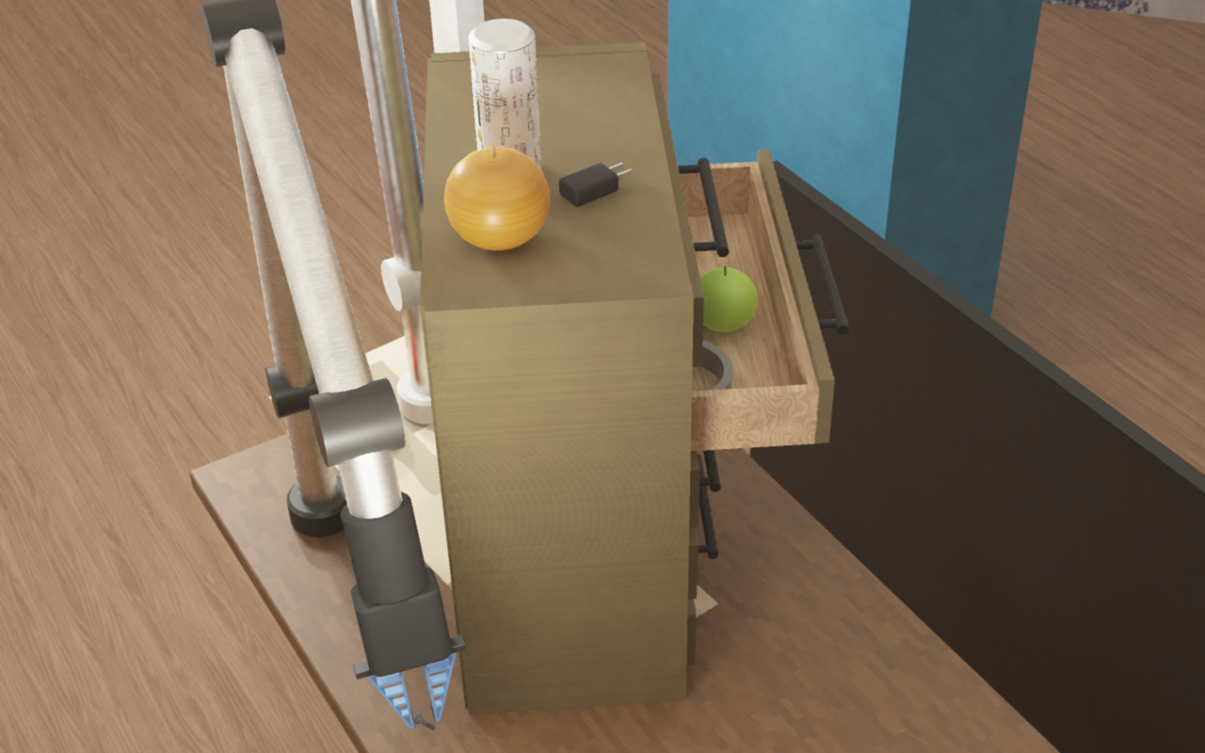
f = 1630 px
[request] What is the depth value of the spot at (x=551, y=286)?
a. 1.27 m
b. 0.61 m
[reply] a
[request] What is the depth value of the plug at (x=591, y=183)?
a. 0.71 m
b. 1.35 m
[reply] b
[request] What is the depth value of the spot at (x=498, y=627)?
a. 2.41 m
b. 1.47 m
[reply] b
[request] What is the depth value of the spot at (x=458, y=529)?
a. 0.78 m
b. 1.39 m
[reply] b
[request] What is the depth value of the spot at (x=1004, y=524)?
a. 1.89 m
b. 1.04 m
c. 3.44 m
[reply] a
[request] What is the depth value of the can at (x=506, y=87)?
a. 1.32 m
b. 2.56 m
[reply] a
